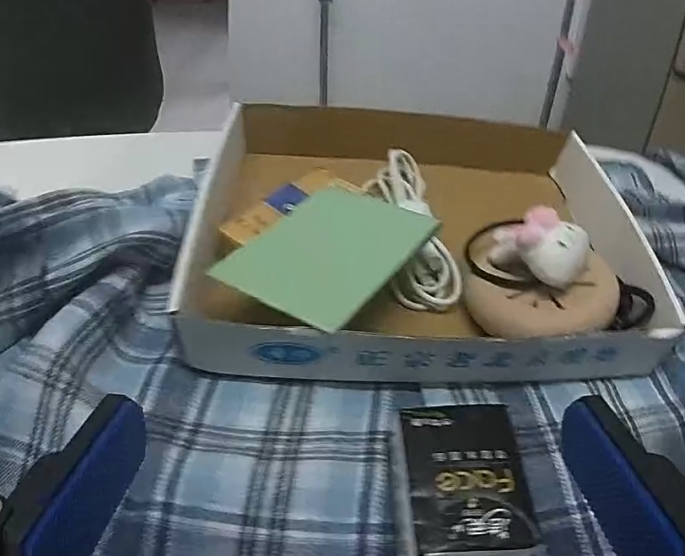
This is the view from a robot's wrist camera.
Tell me the distance between the camera and pixel (512,41).
a: 2657 mm
b: 1245 mm
c: 5671 mm
d: 12103 mm
b
Quick one: depth of pixel (509,2)?
a: 1170 mm
b: 756 mm
a
distance from camera to pixel (418,239)?
a: 245 mm
b: 156 mm
a
What's the depth to pixel (660,396)?
a: 233 mm
b: 140 mm
c: 84 mm
d: 387 mm
a
